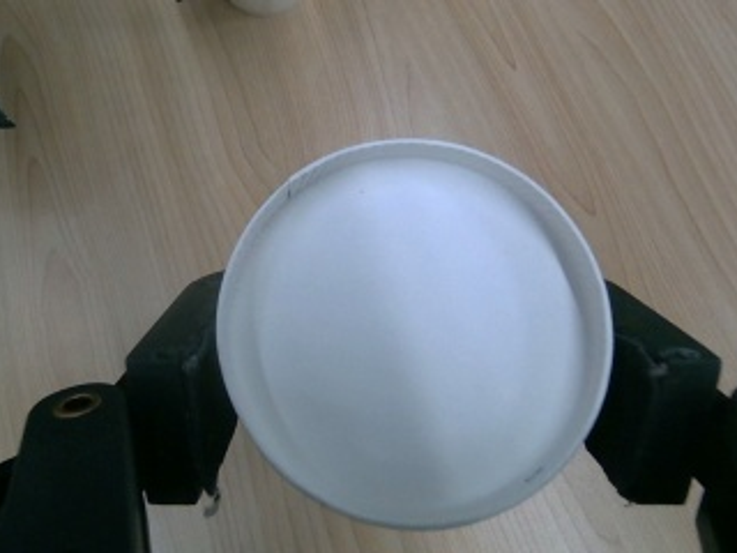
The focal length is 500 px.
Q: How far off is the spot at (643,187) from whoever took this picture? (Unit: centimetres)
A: Approx. 27.6 cm.
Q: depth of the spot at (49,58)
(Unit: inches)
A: Approx. 11.8 in.
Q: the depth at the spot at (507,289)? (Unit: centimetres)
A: Approx. 7.8 cm.
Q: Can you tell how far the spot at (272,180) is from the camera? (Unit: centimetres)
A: Approx. 27.9 cm.
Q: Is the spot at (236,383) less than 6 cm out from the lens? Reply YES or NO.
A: NO.
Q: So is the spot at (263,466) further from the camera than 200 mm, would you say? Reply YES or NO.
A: YES.
